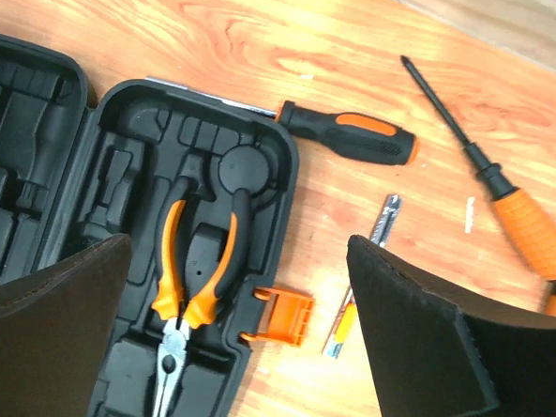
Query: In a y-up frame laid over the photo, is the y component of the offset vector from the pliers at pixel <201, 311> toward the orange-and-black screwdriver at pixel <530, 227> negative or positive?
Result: Positive.
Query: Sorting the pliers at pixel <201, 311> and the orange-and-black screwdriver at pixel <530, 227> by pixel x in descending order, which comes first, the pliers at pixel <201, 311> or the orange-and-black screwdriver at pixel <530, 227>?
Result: The orange-and-black screwdriver.
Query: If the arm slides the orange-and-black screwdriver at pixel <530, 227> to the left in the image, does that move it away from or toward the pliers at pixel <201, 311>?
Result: Toward.
